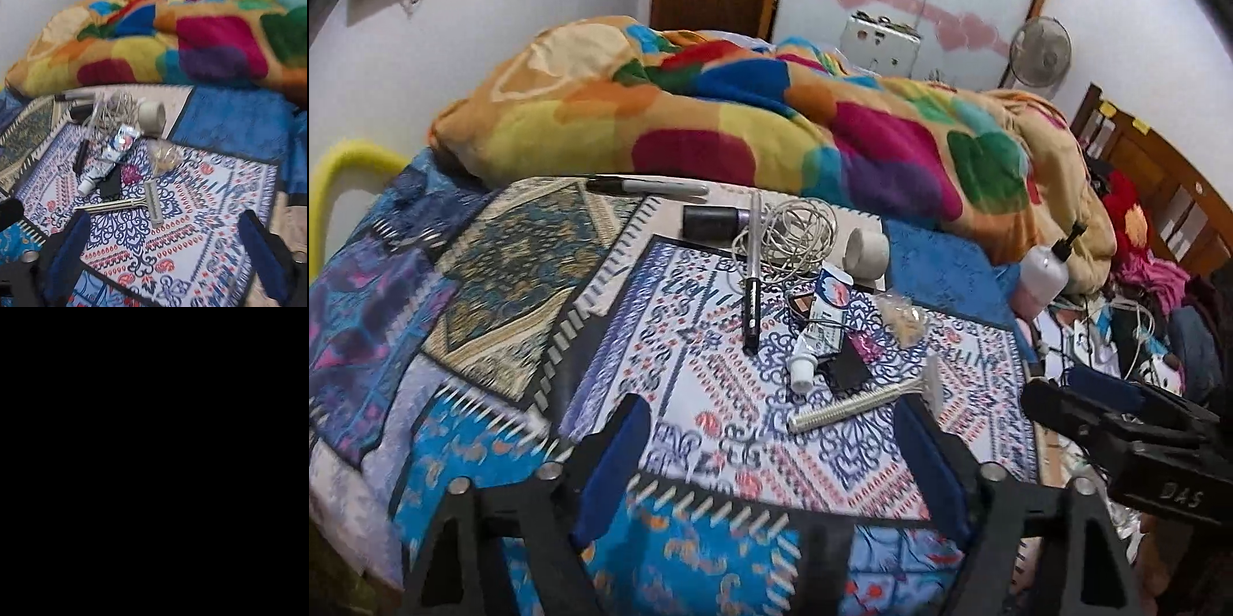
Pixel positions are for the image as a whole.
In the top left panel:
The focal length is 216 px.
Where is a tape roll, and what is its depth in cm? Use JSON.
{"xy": [152, 116], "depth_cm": 25.1}
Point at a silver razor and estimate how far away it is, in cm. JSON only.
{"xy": [134, 204], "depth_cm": 21.7}
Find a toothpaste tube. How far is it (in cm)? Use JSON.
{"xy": [108, 164], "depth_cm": 24.6}
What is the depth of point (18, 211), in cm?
13.3
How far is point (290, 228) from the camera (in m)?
0.20
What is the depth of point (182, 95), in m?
0.30
